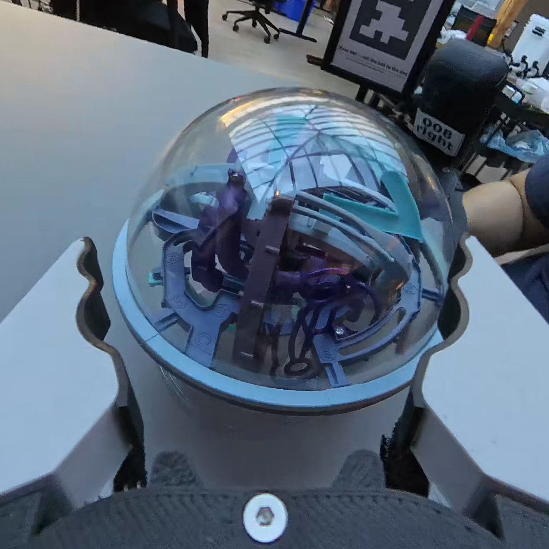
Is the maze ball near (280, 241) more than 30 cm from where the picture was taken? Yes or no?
no

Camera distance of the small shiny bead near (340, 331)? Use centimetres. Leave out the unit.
14.2

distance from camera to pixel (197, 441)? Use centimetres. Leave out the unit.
20.5

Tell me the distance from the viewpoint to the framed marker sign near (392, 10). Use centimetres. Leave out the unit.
83.9

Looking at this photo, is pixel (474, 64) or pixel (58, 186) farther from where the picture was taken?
pixel (58, 186)

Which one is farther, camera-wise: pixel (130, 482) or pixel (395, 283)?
pixel (130, 482)

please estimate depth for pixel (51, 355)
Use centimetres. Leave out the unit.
8.0

